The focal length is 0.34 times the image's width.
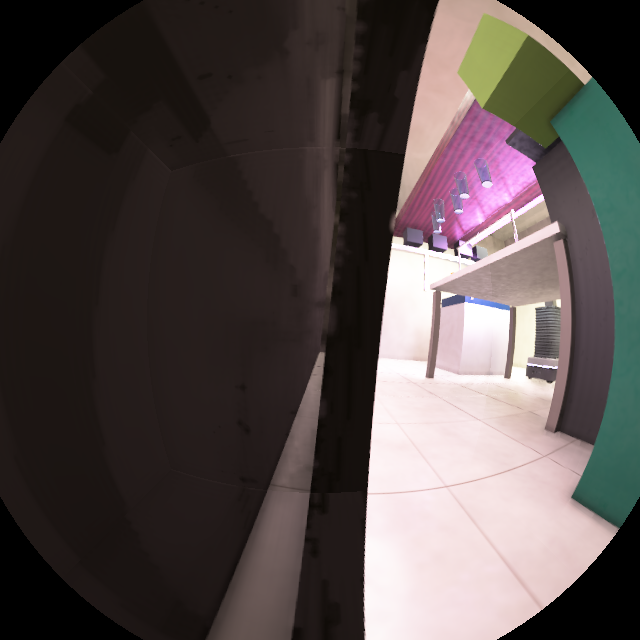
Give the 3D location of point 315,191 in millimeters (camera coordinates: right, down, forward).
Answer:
(-13, -375, 568)

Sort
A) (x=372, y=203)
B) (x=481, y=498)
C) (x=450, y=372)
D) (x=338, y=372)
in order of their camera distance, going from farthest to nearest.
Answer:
(x=450, y=372) → (x=481, y=498) → (x=338, y=372) → (x=372, y=203)

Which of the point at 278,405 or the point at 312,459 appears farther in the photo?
the point at 312,459

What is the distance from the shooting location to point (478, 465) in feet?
1.259

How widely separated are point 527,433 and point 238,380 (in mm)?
988

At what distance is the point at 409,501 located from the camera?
0.300 metres

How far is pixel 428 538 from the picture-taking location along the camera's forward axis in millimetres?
193

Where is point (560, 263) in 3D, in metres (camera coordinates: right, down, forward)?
(0.985, -0.231, 0.487)

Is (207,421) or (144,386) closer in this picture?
(144,386)

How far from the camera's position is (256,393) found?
24.7 centimetres

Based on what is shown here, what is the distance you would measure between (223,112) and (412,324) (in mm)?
3584

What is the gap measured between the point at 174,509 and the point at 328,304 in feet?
10.904

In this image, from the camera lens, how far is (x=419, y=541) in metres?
0.191

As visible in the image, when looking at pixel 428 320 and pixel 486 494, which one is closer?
pixel 486 494

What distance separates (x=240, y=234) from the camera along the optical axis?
156mm

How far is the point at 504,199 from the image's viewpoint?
115.5 cm

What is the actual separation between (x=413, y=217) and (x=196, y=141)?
2257 mm

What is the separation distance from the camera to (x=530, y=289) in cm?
116.4

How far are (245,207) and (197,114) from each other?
9.2cm

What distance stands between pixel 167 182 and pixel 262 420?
11.57 inches

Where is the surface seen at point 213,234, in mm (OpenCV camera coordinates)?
(-65, -53, 118)

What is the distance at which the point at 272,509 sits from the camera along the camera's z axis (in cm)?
27.1

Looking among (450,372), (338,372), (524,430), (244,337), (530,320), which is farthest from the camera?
(530,320)
